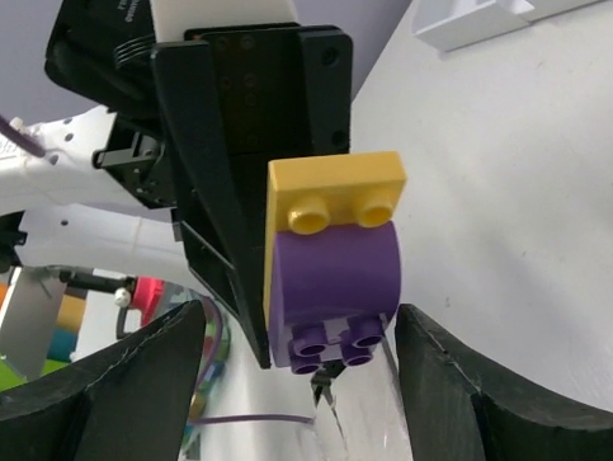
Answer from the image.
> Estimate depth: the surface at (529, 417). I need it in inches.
The z-distance from the camera to the surface at (529, 417) is 2.5 inches.
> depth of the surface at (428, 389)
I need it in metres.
The surface at (428, 389) appears at a camera distance of 0.096 metres.
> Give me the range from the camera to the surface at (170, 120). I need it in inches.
Relative to the camera, the surface at (170, 120) sits at a depth of 7.3 inches.
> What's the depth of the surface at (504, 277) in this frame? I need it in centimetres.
The depth of the surface at (504, 277) is 37.6 centimetres.
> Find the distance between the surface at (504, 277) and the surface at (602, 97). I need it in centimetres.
A string stretched from the surface at (504, 277) to the surface at (602, 97) would measure 14.4 centimetres.
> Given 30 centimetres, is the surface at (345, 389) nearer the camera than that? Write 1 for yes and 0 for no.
0
